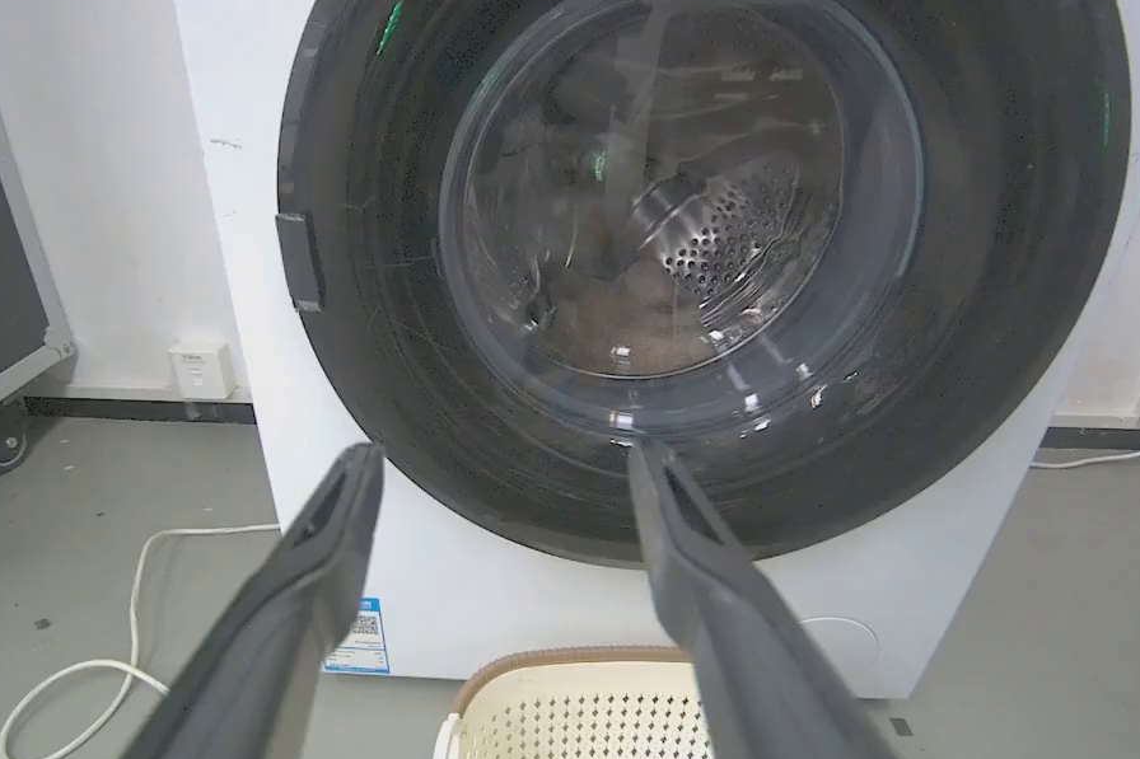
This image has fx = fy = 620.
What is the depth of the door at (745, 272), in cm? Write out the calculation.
Real size ~ 48.7 cm
Edge pixels: (288, 272), (1097, 272)
Size in pixels = 1097 - 288 = 809 px
Depth = focal length * real size / size in pixels = 620 * 48.7 / 809 = 37.3 cm
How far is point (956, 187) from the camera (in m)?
0.35
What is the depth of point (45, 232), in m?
1.01
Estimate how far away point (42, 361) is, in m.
1.05
